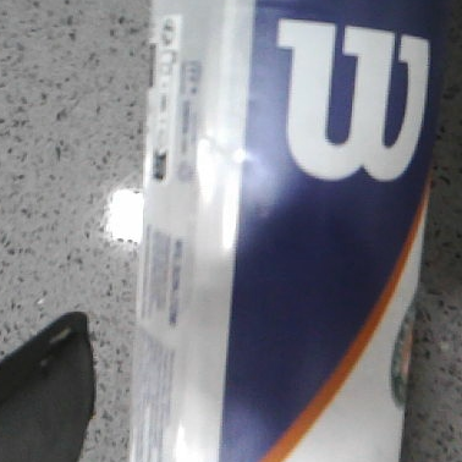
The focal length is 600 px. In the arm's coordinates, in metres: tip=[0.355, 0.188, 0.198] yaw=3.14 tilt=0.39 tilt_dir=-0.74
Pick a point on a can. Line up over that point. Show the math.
Can: pixel (300, 21)
Spot straight below the gripper: (320, 337)
Offset right in the image ≈ -0.001 m
Offset up in the image ≈ 0.064 m
Image right, in the arm's axes = (cos(yaw), sin(yaw)) = (cos(3.14), sin(3.14)) = (-1.000, 0.002)
Image up, in the arm's axes = (-sin(yaw), cos(yaw)) = (-0.002, -1.000)
Move = offset right · image right + offset up · image up = -0.001 · (-1.000, 0.002) + 0.064 · (-0.002, -1.000) = (0.001, -0.064) m
Target = tip + move = (0.355, 0.188) + (0.001, -0.064) = (0.356, 0.124) m
Length of the move = √(0.001² + (-0.064)²) = 0.064 m
Lined up before the move (within 0.02 m)? 0.064 ≥ 0.02, so no
